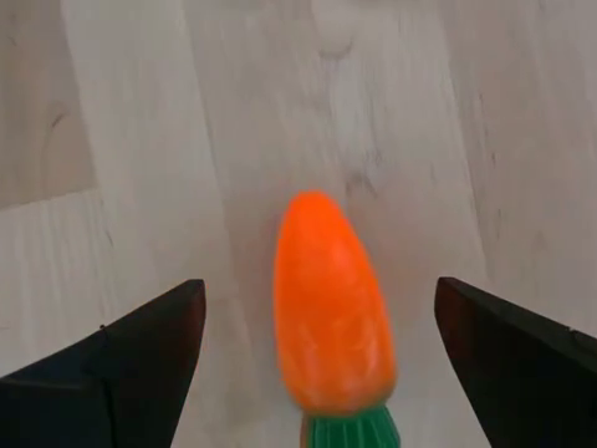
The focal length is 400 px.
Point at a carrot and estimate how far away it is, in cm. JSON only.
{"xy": [335, 350], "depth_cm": 12.5}
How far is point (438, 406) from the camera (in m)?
0.16
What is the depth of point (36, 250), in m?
0.17
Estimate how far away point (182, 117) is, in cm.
16.1
